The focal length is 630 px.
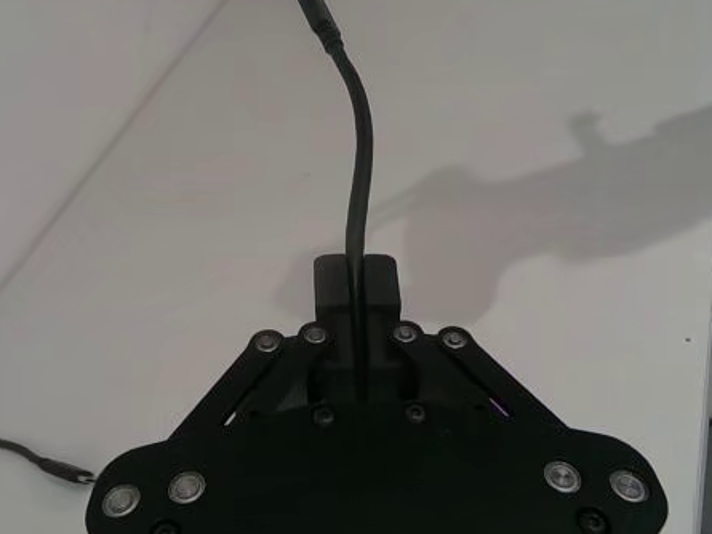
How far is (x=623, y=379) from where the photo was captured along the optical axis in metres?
0.26

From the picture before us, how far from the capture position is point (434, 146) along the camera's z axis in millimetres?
410

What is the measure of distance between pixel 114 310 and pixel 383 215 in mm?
211

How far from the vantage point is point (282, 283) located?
0.39 m

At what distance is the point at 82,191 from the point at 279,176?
255mm

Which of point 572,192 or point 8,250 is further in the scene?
point 8,250

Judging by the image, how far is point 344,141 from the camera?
0.46m

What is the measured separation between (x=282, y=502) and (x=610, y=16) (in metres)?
0.42

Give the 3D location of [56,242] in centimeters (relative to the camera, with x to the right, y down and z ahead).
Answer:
(-27.2, -2.3, 56.2)

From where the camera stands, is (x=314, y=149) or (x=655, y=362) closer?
(x=655, y=362)

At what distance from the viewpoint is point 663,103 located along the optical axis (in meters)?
0.35

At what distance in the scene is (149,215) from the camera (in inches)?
20.40

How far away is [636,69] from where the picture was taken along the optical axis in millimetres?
377

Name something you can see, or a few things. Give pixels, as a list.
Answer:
- data cable [362,135]

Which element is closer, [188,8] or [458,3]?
[458,3]

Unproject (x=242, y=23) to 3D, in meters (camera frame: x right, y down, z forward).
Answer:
(-0.134, -0.287, 0.722)

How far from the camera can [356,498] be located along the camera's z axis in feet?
0.33
